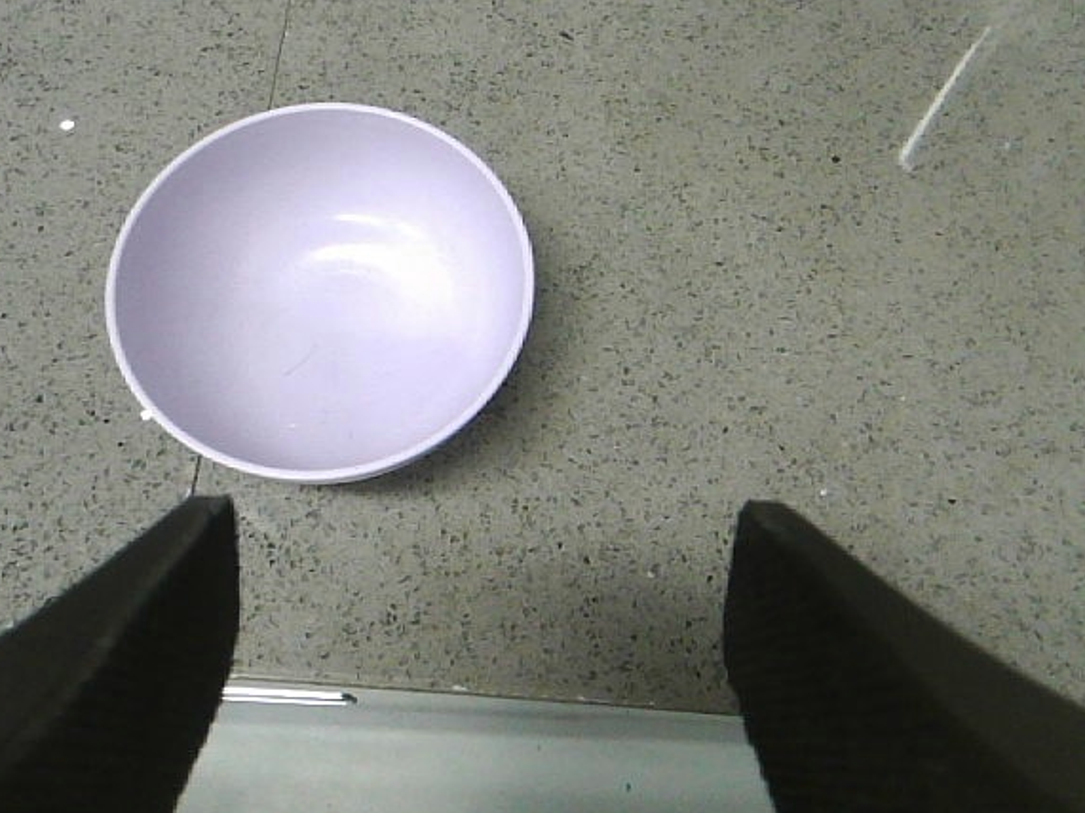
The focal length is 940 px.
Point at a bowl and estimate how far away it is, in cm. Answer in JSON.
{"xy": [322, 297], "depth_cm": 34.7}
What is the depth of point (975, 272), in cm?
37.2
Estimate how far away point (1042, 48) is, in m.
0.420
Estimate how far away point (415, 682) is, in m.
0.307
